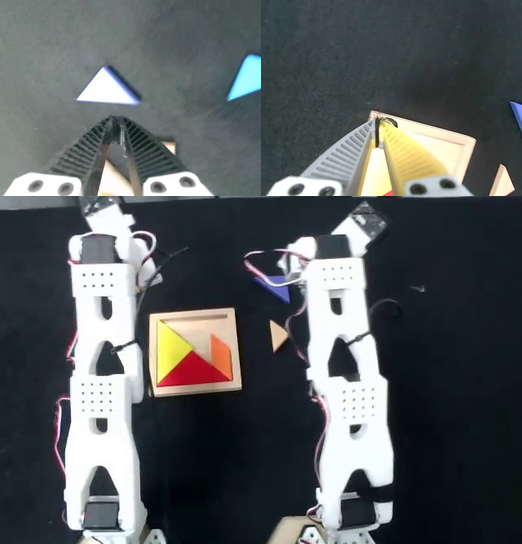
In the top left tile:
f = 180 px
What's farther from the viewpoint: the light blue triangle at pixel column 246, row 77 or the dark blue triangle at pixel column 108, row 87? Format: JSON
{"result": "dark blue triangle"}
What's farther from the viewpoint: the spot at column 22, row 15 or the spot at column 198, row 143? Format: JSON
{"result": "spot at column 22, row 15"}
What's farther from the viewpoint: the spot at column 117, row 48 or the spot at column 14, row 60? Format: JSON
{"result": "spot at column 14, row 60"}
What's farther from the viewpoint: the spot at column 17, row 167 or the spot at column 215, row 166? Format: JSON
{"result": "spot at column 17, row 167"}
Give me the depth of the spot at column 105, row 10. (in centimetres) A rough figure will do. Format: JSON
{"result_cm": 18}
Next, the distance between the dark blue triangle at pixel column 108, row 87 and the spot at column 105, row 10. (in centimetres) A rough figure will do. Format: JSON
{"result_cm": 7}
